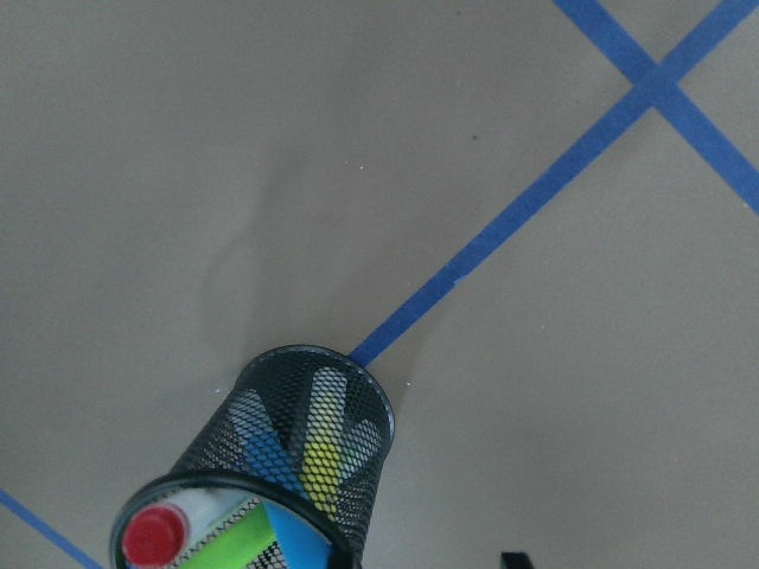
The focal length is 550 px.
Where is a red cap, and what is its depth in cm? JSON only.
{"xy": [154, 539], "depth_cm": 14.0}
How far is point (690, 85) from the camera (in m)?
0.20
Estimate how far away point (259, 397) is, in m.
0.22
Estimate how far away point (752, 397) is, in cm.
23.2
